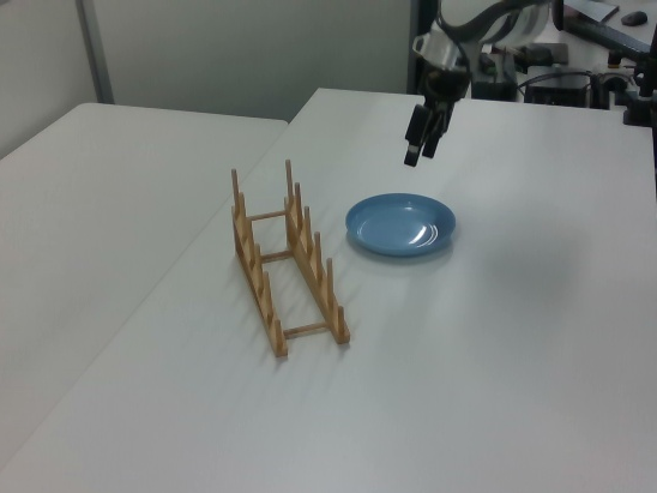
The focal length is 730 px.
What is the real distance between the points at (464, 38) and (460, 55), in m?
0.117
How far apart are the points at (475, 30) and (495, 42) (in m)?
0.063
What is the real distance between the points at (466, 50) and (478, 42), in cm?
10.1
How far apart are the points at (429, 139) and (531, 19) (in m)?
0.291
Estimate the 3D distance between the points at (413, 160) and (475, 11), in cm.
28.2
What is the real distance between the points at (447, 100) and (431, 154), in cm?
13.5
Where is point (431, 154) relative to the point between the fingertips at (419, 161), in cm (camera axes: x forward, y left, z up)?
3.0, -2.8, 1.8
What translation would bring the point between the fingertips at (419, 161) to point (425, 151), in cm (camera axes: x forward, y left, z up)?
3.4, -1.8, 2.3
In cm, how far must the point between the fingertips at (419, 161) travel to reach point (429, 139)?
5.4
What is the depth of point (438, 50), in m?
1.184
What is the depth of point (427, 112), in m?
1.198
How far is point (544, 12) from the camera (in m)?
1.095
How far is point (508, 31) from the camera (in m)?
1.071
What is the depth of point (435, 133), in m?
1.316
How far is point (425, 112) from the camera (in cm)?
120.0
